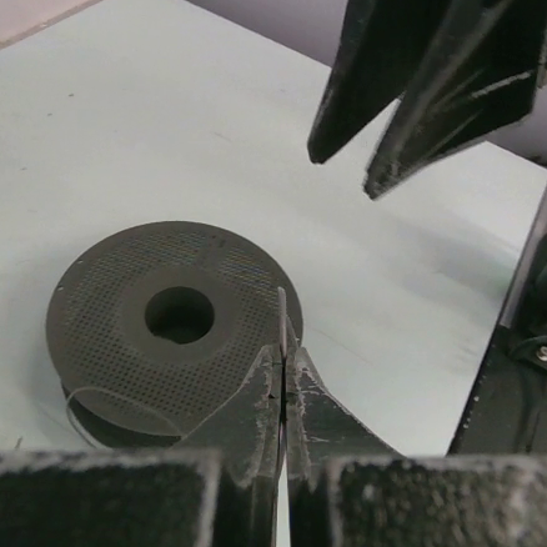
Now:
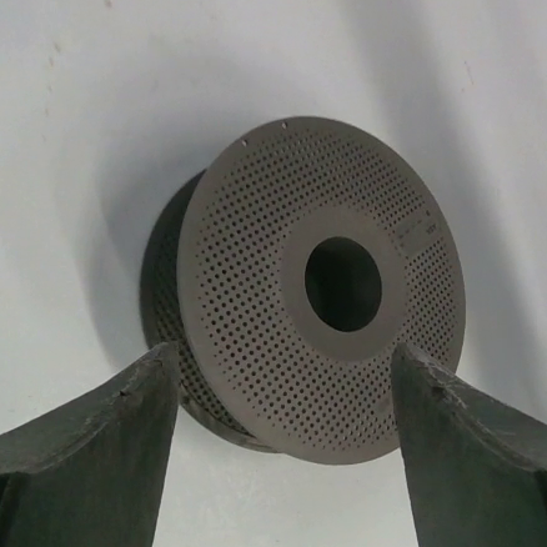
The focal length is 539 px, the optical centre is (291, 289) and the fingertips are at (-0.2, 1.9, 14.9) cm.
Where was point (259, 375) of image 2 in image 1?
[156, 403]
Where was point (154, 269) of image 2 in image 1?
[72, 397]
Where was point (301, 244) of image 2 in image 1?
[133, 313]
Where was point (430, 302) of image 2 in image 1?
[251, 282]
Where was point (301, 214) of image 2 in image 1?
[122, 298]
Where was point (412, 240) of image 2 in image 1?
[212, 258]
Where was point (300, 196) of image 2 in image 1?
[115, 289]
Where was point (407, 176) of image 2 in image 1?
[183, 227]
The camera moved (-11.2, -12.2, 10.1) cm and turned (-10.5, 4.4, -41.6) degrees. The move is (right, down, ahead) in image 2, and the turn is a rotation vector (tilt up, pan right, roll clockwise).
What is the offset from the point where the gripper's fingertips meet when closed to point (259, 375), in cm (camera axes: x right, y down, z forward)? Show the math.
Match in image 1: (156, 403)
Lens distortion: small
Corrected for the turn = (156, 403) rotated by (10.5, -4.4, 41.6) degrees = (107, 178)
Parallax in y = 178 − 375 = -197 px
Pixels from centre = 178 − 289 = -111 px
Depth = (focal length × move down − pixels from centre × move ahead) / parallax = (539 × (-12.2) − (-111) × 10.1) / (-197) = (-6575.8 − (-1121.1)) / (-197) = -5454.7 / (-197) = 27.7 cm
Right of the camera = (x − centre x) × depth / focal length = (259 − 291) × 27.7 / 539 = -1.6 cm
Down from the camera = (y − centre y) × depth / focal length = (375 − 289) × 27.7 / 539 = 4.4 cm
Offset = (right, down, depth) − fingertips = (-1.6, 4.4, 27.7) − (-0.2, 1.9, 14.9) = (-1.4, 2.5, 12.8) cm
Between the fingers? no
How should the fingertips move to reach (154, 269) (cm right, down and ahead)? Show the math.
Match in image 1: (72, 397)
Lens distortion: small
Corrected for the turn = (72, 397) rotated by (10.5, -4.4, 41.6) degrees = (41, 113)
Parallax in y = 113 − 269 = -156 px
Pixels from centre = 113 − 289 = -176 px
Depth = (focal length × move down − pixels from centre × move ahead) / parallax = (539 × (-12.2) − (-176) × 10.1) / (-156) = (-6575.8 − (-1777.6)) / (-156) = -4798.2 / (-156) = 30.8 cm
Right of the camera = (x − centre x) × depth / focal length = (154 − 291) × 30.8 / 539 = -7.8 cm
Down from the camera = (y − centre y) × depth / focal length = (269 − 289) × 30.8 / 539 = -1.1 cm
Offset = (right, down, depth) − fingertips = (-7.8, -1.1, 30.8) − (-0.2, 1.9, 14.9) = (-7.6, -3.0, 15.9) cm
Between the fingers? no
